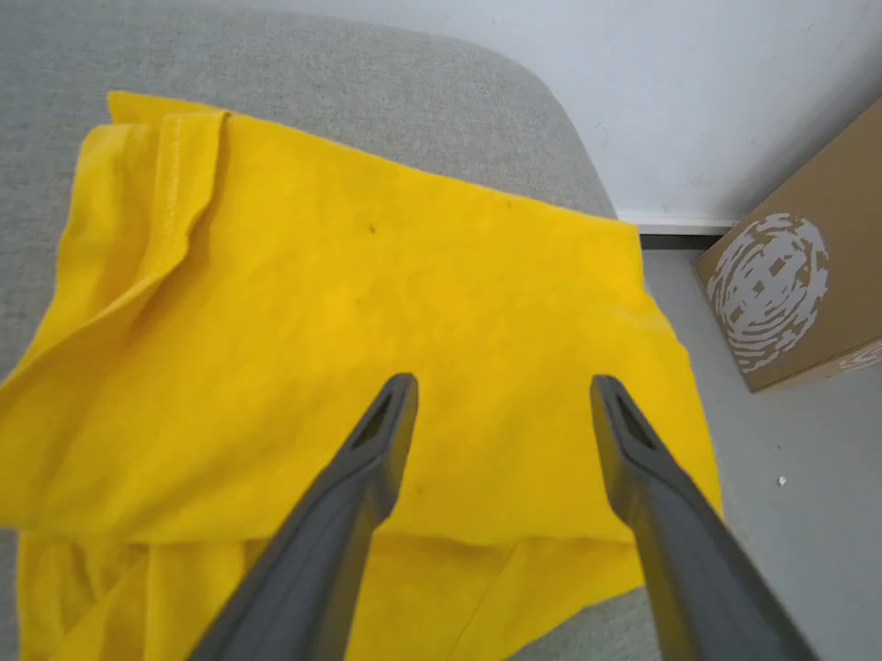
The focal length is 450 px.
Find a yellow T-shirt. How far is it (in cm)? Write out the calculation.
Position in the image: (333, 303)
Endpoints: (7, 376), (693, 376)
Size in the image = 693 − 7 = 686 px
Physical size ≈ 21.5 cm
Depth = focal length × physical size ÷ size in the image = 450 × 21.5 ÷ 686 = 14.1 cm
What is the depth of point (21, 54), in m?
0.18
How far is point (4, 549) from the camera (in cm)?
10.6
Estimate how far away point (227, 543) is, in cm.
10.8
